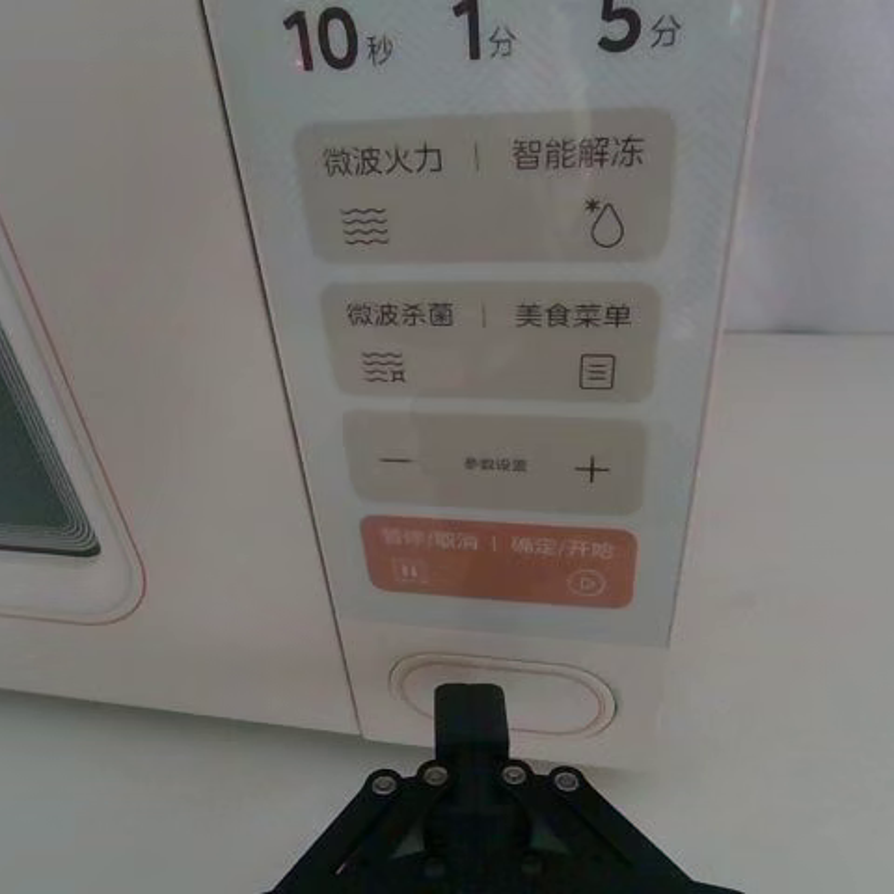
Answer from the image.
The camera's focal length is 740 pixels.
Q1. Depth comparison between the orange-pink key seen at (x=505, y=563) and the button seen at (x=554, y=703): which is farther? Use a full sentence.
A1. Checking the orange-pink key seen at (x=505, y=563) against the button seen at (x=554, y=703), the farther from the camera turns out to be the button.

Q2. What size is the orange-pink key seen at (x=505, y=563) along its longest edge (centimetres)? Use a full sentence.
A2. Along its longest axis, the orange-pink key seen at (x=505, y=563) measures 5.9 centimetres.

